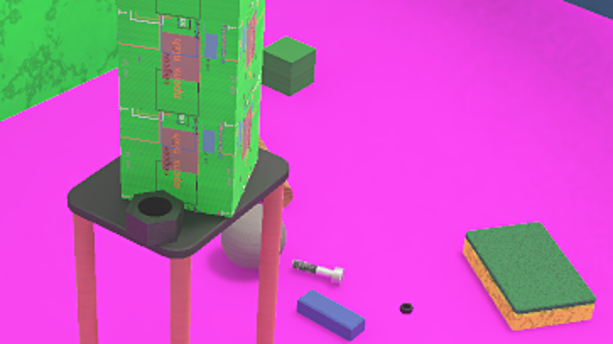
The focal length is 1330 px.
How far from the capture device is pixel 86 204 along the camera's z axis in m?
0.830

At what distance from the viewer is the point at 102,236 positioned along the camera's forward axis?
1.173m

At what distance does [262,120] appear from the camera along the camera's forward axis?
1.349 metres

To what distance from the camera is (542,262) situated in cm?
114.4

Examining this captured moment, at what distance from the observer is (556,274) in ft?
3.713

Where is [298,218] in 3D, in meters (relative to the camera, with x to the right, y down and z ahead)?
(-0.008, 0.042, 1.215)

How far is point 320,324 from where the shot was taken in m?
1.092

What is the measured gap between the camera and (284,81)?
138.6cm

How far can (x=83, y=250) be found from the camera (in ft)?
2.812

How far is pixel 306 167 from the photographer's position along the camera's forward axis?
4.211 ft
